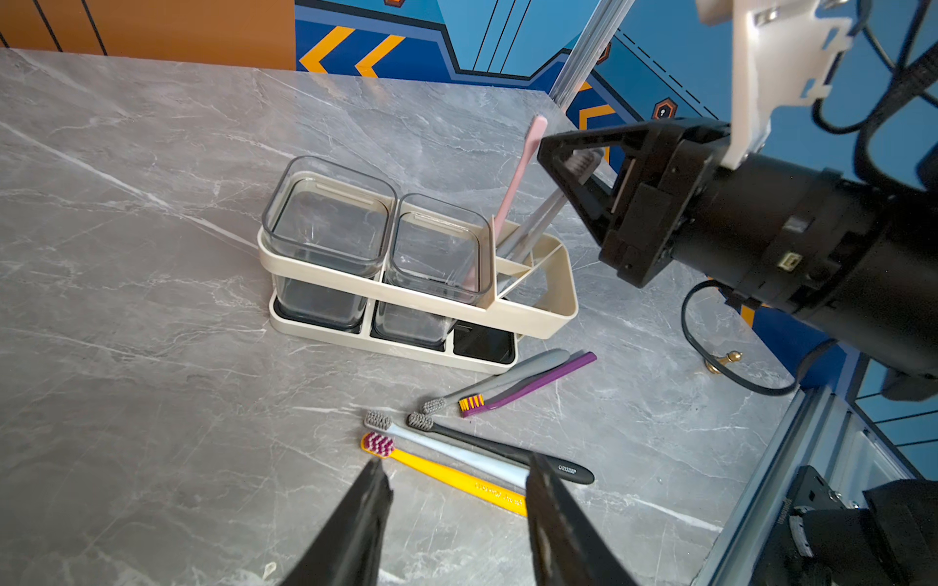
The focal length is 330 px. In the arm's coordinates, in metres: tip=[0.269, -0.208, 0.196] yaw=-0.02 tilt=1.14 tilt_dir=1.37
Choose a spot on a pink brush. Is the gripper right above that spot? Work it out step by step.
Pink brush: pixel (532, 137)
Where the gripper would land: (363, 517)
Error right in the image ≈ 0.055 m
Error up in the image ≈ 0.199 m
Image right, in the arm's axes = (cos(yaw), sin(yaw)) = (cos(-0.02), sin(-0.02)) = (1.000, -0.020)
Image up, in the arm's axes = (-sin(yaw), cos(yaw)) = (0.020, 1.000)
Move = error right × image right + error up × image up = 0.055 × (1.000, -0.020) + 0.199 × (0.020, 1.000) = (0.059, 0.198) m
Goal = tip + move = (0.269, -0.208) + (0.059, 0.198) = (0.328, -0.010) m
Length of the move = √(0.059² + 0.198²) = 0.207 m
Lined up (within 0.02 m)? 0.207 ≥ 0.02, so no
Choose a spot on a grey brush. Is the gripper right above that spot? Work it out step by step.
Grey brush: pixel (548, 359)
Where the gripper would land: (363, 517)
Error right in the image ≈ 0.172 m
Error up in the image ≈ 0.137 m
Image right, in the arm's axes = (cos(yaw), sin(yaw)) = (cos(-0.02), sin(-0.02)) = (1.000, -0.020)
Image up, in the arm's axes = (-sin(yaw), cos(yaw)) = (0.020, 1.000)
Move = error right × image right + error up × image up = 0.172 × (1.000, -0.020) + 0.137 × (0.020, 1.000) = (0.175, 0.134) m
Goal = tip + move = (0.269, -0.208) + (0.175, 0.134) = (0.444, -0.074) m
Length of the move = √(0.175² + 0.134²) = 0.220 m
Lined up (within 0.02 m)? 0.220 ≥ 0.02, so no
